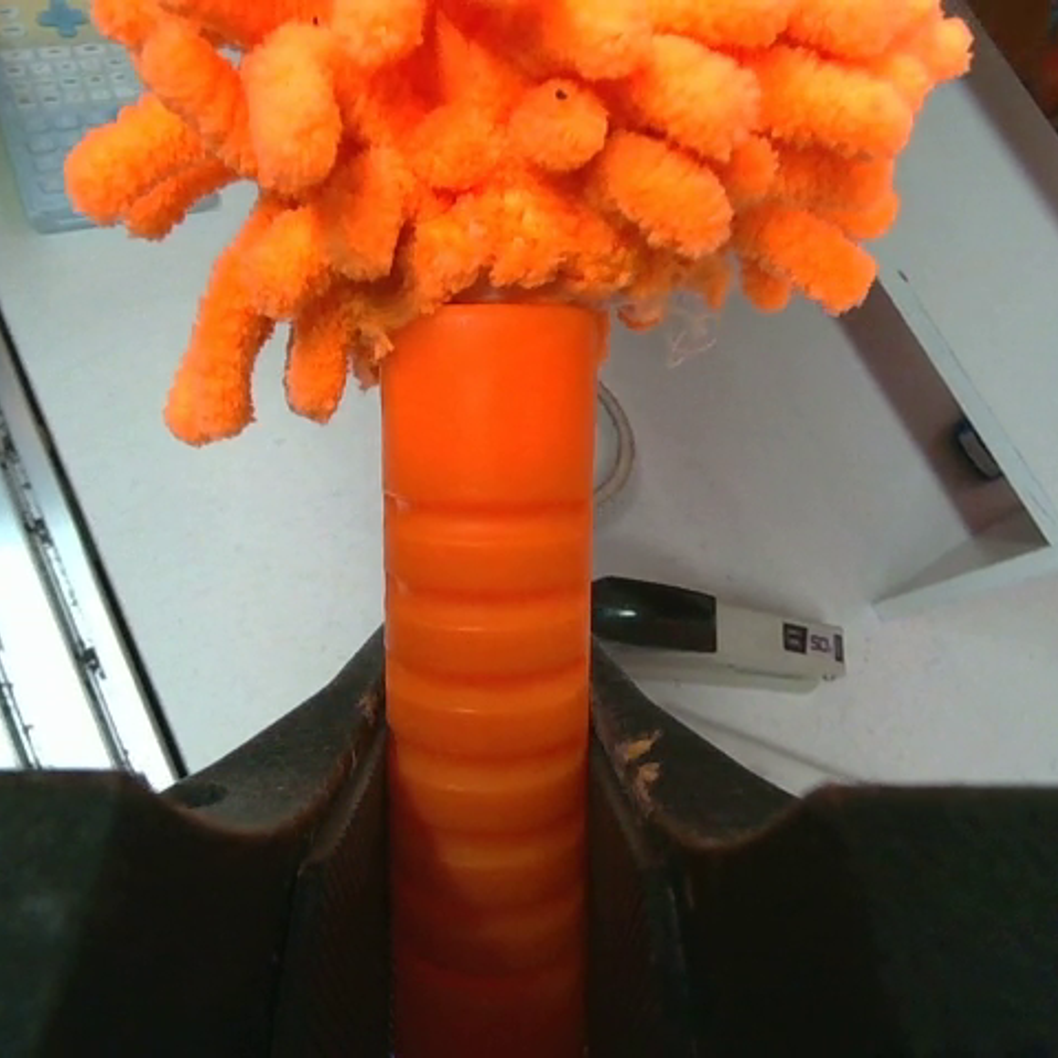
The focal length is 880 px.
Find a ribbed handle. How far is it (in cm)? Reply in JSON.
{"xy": [488, 384], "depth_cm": 8.4}
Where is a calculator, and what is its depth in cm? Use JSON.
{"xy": [60, 78], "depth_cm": 39.9}
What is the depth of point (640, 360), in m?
0.465
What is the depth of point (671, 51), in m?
0.071
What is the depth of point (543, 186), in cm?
7.7
